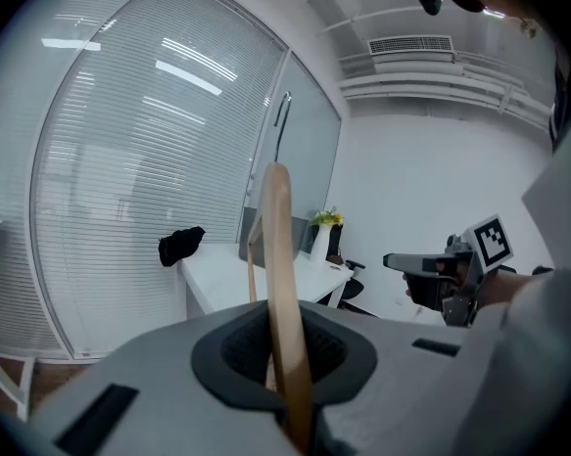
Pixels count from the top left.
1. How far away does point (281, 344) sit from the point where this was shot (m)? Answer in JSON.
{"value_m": 0.07}
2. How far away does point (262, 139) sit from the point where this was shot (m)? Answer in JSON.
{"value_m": 0.86}
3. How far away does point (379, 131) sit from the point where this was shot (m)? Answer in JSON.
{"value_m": 1.57}
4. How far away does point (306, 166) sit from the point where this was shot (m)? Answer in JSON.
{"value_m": 1.28}
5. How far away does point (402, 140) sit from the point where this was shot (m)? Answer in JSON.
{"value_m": 1.42}
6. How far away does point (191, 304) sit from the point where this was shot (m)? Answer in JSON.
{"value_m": 0.70}
